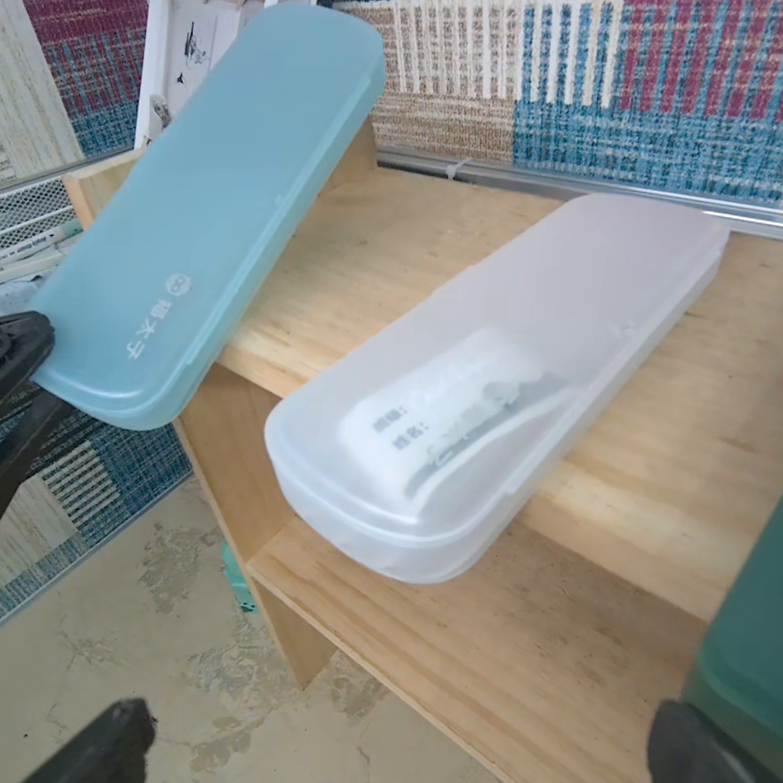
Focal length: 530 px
### Can you tell me which way the gripper should slide sideways to avoid the teal pencil case at (209, 220)?
[A] right [B] left
[A] right

### Is the teal pencil case at (209, 220) to the left or right of the card at (437, 424) in the image?
[A] right [B] left
[B] left

### Advancing 7 centimetres: do the gripper fingertips pass the teal pencil case at (209, 220)?
[A] Yes [B] No
[B] No

### With the teal pencil case at (209, 220) as the destination, does the card at (437, 424) travel closer to the camera or farther from the camera?
[A] farther [B] closer
[A] farther

